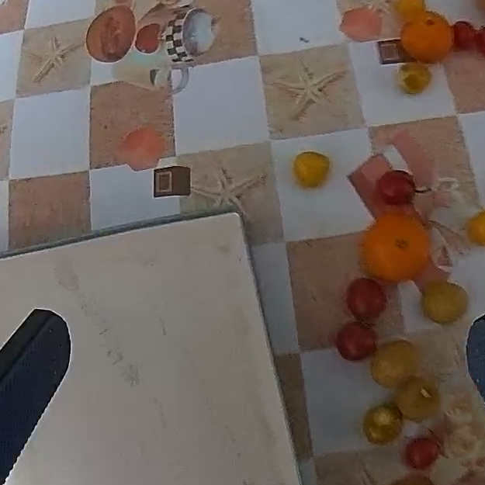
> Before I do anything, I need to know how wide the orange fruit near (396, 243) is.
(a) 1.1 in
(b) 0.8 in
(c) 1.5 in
c
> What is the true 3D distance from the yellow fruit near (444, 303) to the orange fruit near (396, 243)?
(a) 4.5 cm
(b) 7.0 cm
a
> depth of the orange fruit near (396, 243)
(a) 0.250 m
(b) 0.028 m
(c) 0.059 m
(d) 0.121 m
a
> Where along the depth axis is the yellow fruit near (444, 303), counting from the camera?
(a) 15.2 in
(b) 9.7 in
b
